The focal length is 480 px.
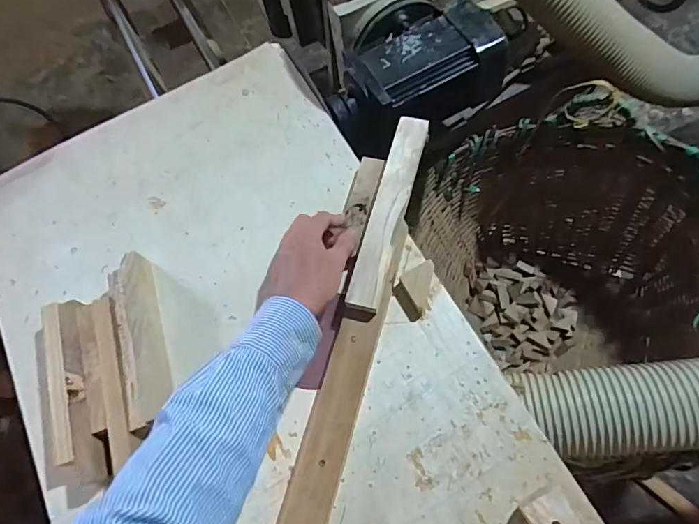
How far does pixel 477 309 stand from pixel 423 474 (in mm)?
961

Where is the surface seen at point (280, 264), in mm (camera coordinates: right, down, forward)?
(-79, 2, 560)

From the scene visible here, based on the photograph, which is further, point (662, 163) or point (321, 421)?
point (662, 163)

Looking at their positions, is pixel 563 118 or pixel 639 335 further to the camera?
pixel 639 335

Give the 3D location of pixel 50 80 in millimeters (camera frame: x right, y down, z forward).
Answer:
(-1237, -756, 2058)

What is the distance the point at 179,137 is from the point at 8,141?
63.56 inches

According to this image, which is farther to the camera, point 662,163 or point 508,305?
point 508,305

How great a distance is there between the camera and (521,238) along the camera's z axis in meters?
1.491

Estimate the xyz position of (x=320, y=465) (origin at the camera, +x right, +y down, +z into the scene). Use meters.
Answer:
(-0.030, 0.215, 0.510)

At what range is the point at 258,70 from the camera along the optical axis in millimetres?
754

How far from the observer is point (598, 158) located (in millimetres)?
1138

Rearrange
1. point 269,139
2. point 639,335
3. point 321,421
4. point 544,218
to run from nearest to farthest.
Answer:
point 321,421 → point 269,139 → point 639,335 → point 544,218

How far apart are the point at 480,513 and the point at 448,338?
187 mm

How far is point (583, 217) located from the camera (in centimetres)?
134.6

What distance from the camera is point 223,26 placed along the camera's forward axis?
239.5 centimetres

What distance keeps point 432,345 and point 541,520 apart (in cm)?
20.6

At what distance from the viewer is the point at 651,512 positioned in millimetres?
1233

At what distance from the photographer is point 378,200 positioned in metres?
0.599

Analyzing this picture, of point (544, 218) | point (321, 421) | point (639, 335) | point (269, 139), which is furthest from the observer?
point (544, 218)

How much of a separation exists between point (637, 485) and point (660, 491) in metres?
0.053

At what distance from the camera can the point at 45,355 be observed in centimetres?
58.0

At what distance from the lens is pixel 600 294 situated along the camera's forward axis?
136.4 centimetres

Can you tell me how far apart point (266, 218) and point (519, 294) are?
3.276ft
